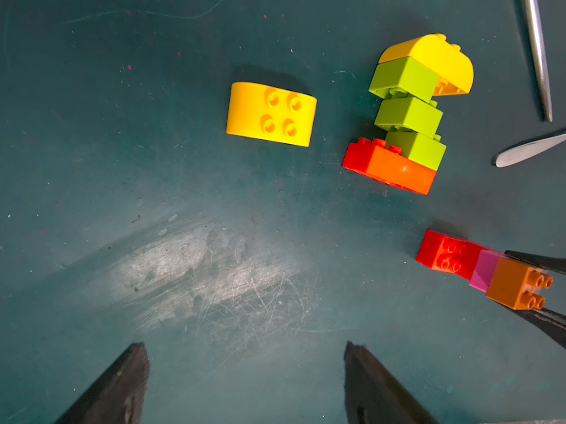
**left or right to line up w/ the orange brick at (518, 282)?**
Right.

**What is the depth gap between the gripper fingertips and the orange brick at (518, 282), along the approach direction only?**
About 10.1 cm.

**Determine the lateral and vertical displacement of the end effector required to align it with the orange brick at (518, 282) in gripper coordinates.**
Right by 20.8 cm; down by 5.6 cm.

